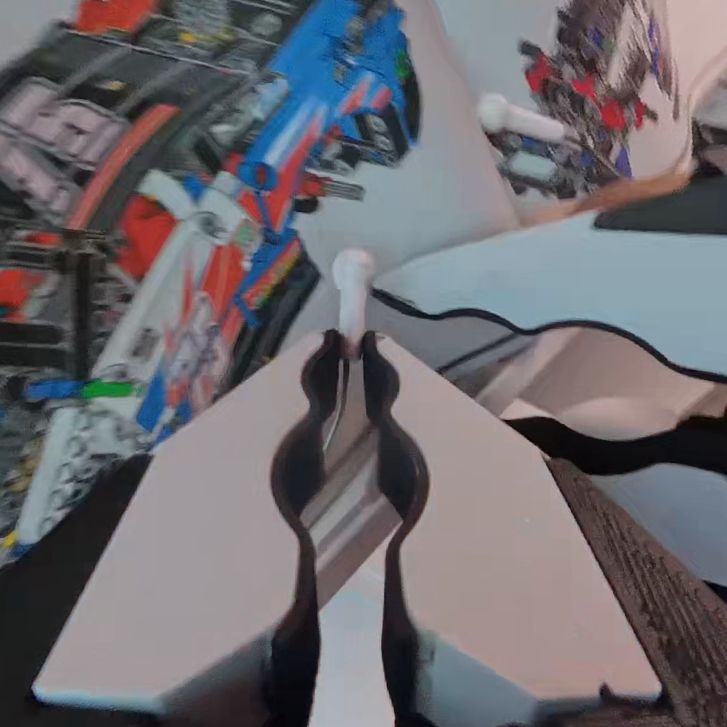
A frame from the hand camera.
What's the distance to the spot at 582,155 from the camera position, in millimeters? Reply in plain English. Close to 203 mm.
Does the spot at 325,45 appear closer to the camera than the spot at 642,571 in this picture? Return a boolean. false
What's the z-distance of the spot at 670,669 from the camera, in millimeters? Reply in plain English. Roughly 66 mm.
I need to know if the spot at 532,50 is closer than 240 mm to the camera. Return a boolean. true
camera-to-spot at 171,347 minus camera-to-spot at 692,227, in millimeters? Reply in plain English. 32 mm farther.
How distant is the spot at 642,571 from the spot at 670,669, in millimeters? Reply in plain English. That's roughly 13 mm.
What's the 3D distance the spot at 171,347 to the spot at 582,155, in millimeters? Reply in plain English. The distance is about 138 mm.
